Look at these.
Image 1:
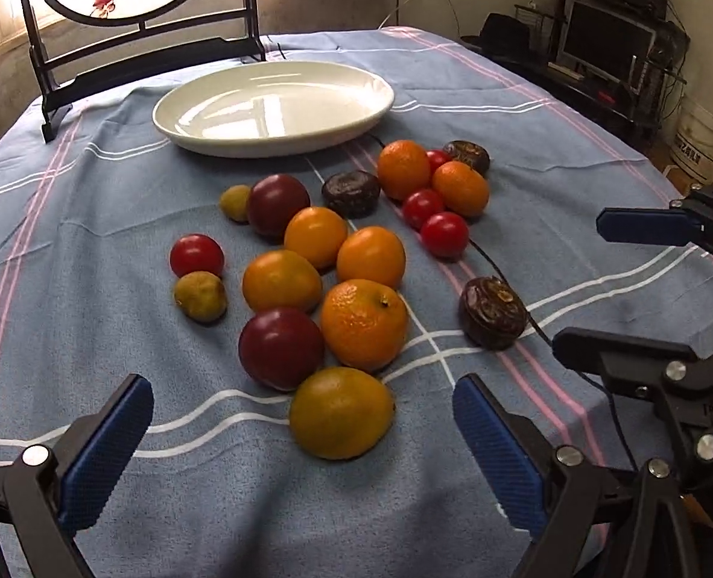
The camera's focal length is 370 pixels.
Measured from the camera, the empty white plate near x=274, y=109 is 37 centimeters away.
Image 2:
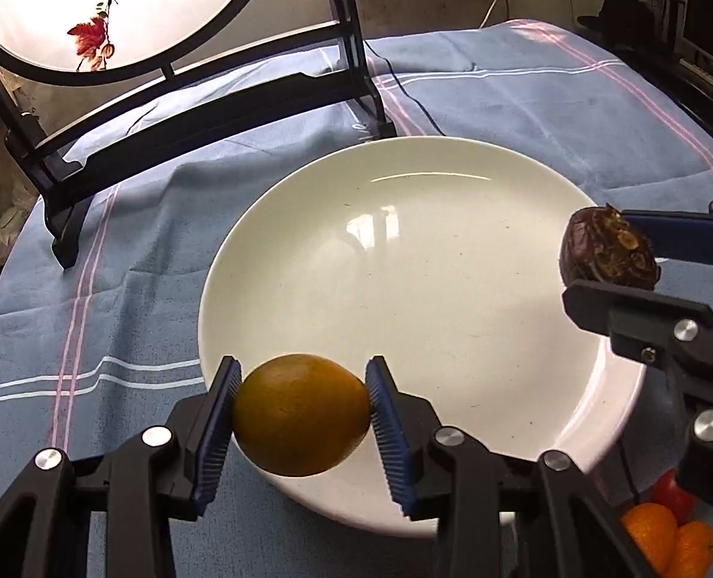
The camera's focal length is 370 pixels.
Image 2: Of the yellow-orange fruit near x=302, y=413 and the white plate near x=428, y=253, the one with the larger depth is the white plate.
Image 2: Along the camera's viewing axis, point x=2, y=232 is 70 centimeters out.
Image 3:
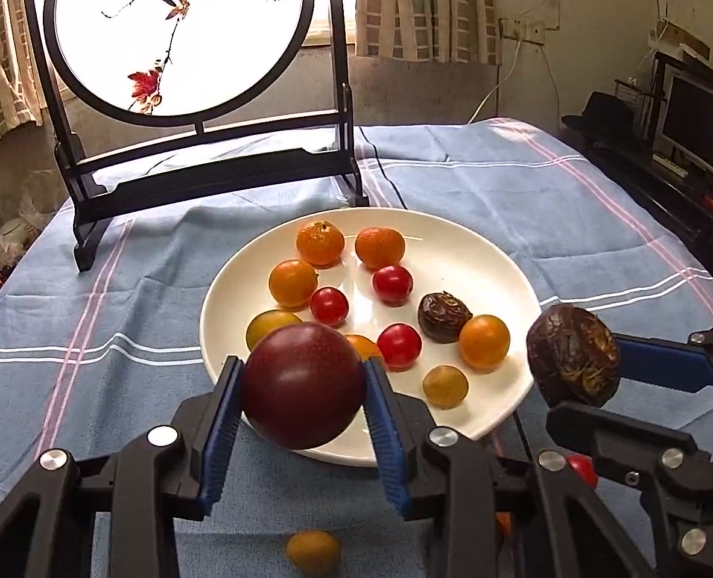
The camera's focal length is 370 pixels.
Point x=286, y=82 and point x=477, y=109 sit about 58 centimeters from each other.
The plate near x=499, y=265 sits 31 centimeters from the camera.
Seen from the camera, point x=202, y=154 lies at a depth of 55 centimeters.
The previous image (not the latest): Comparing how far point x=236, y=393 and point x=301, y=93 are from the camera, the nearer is point x=236, y=393.
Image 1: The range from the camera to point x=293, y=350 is 15 centimeters.
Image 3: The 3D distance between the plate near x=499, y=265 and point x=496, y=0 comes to 111 centimeters.
